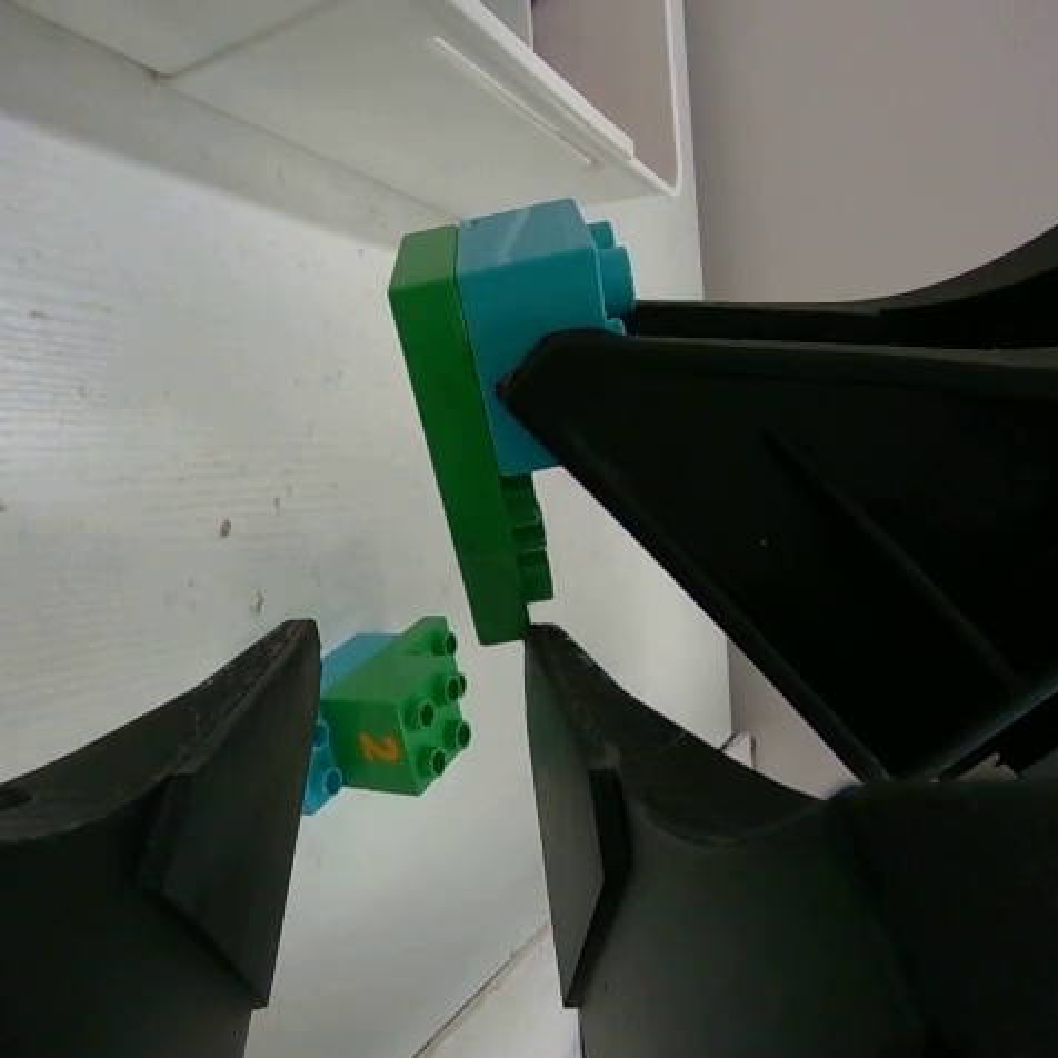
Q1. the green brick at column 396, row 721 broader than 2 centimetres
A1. Yes

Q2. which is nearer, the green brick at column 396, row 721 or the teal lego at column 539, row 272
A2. The teal lego

